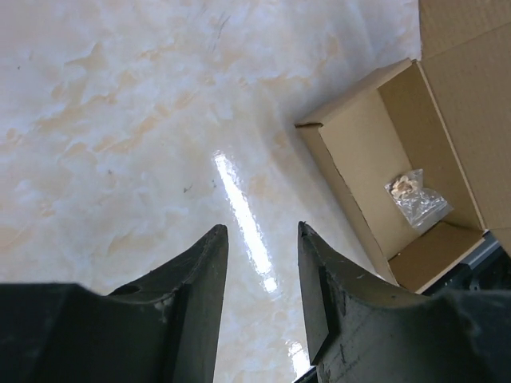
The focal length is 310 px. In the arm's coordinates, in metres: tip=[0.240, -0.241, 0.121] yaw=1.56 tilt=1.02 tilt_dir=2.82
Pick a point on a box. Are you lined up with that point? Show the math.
Box: at (433, 115)
Spot straight below the gripper: (202, 225)
Error right in the picture ≈ 0.168 m
Error up in the picture ≈ 0.089 m
Picture right, in the arm's axes = (cos(yaw), sin(yaw)) = (cos(1.56), sin(1.56)) = (0.011, 1.000)
Picture up, in the arm's axes = (-sin(yaw), cos(yaw)) = (-1.000, 0.011)
Move = error right × picture right + error up × picture up = 0.168 × (0.011, 1.000) + 0.089 × (-1.000, 0.011) = (-0.087, 0.169) m
Target = tip + move = (0.240, -0.241) + (-0.087, 0.169) = (0.153, -0.072) m
Length of the move = √((-0.087)² + 0.169²) = 0.190 m
Lined up (within 0.02 m)? 0.190 ≥ 0.02, so no
